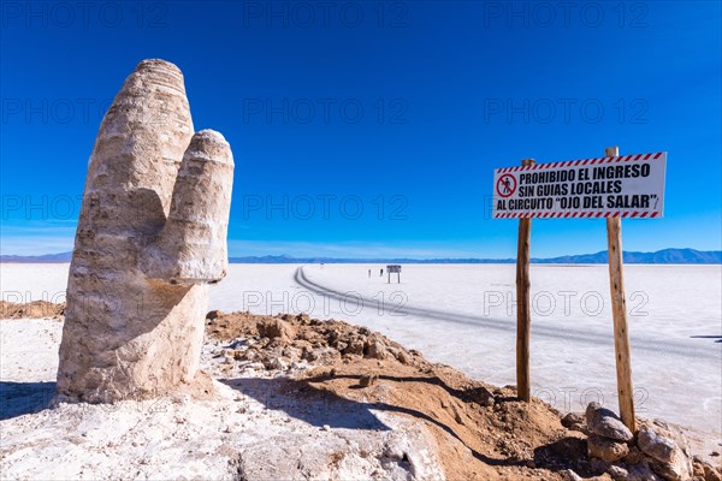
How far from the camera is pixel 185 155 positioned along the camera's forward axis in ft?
13.7

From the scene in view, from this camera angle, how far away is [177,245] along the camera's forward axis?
4.12m

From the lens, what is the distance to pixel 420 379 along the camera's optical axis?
6.16m

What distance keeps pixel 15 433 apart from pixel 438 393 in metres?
4.66

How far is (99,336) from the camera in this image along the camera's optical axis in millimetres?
4410

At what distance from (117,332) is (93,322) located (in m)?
0.29

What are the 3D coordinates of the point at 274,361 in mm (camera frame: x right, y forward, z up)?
(-1327, 6504, -1865)

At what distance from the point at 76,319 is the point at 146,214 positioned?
1.35 metres

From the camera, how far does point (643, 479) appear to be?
4.48m

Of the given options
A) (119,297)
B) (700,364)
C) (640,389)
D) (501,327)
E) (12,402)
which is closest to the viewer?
(119,297)

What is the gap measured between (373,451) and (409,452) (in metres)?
0.35

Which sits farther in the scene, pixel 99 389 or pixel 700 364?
pixel 700 364

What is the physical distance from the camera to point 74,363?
14.7ft

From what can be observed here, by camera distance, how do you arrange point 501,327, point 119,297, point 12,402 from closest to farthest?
point 119,297 → point 12,402 → point 501,327

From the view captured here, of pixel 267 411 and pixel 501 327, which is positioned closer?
pixel 267 411

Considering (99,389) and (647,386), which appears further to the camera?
(647,386)

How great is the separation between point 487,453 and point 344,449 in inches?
75.7

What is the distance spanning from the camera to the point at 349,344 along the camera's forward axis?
25.6 feet

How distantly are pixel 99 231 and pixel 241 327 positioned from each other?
18.2 feet

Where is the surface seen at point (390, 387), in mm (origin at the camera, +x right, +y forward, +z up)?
(383, 5477, -1914)

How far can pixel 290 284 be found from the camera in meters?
33.8

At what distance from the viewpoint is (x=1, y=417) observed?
14.7ft

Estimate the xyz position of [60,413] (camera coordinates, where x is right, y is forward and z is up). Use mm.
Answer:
(-3053, 4289, -1756)
